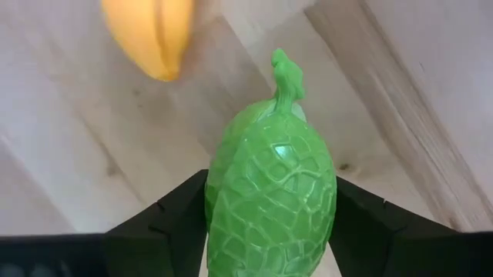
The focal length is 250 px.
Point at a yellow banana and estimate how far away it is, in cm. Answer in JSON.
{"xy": [148, 23], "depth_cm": 8.8}
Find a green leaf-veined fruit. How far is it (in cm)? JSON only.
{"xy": [271, 187], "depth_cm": 6.9}
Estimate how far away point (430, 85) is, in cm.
11.2
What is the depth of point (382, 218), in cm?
6.6
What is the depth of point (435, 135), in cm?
11.6
